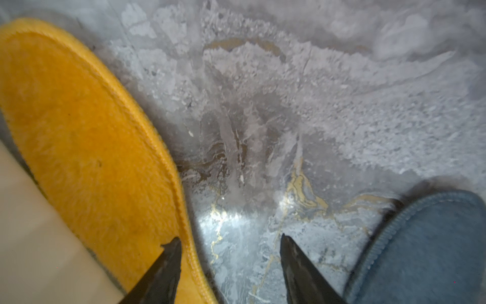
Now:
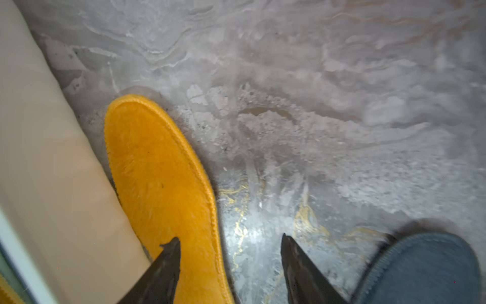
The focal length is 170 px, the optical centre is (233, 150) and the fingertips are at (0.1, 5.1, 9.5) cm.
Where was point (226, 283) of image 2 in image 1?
[203, 279]
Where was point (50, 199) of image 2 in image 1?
out of view
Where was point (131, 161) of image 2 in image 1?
[45, 131]
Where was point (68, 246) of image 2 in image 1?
out of view
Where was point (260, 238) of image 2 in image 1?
[243, 221]
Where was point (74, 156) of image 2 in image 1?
out of view
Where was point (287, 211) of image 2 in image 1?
[276, 183]
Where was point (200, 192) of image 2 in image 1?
[156, 167]
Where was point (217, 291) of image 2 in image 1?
[192, 290]
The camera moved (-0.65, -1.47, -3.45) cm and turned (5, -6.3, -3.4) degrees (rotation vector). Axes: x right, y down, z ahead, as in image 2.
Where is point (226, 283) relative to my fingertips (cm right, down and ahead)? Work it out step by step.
Same point in image 1: (203, 279)
Lens distortion: small, but non-square pixels can throw off triangulation
Depth by eye: about 13.7 cm
Right of the camera: about -0.5 cm
Down from the camera: about 10.0 cm
From the fingertips = (right, down, depth) - fingertips = (-0.5, 10.0, 13.7) - (0.1, 5.1, 9.5) = (-0.6, 4.9, 4.2) cm
Between the fingers? no
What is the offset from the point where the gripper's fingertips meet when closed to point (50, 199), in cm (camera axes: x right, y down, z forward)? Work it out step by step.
Same point in image 1: out of view, so can't triangulate
Depth by eye: about 9.1 cm
Right of the camera = (x - centre x) * depth / focal length = (50 - 233) * 9.1 / 170 = -9.8 cm
Down from the camera = (y - centre y) * depth / focal length = (199 - 150) * 9.1 / 170 = 2.6 cm
From the fingertips = (right, down, depth) - fingertips = (-9.8, 2.6, 9.1) - (0.1, 5.1, 9.5) = (-9.9, -2.5, -0.4) cm
Between the fingers? no
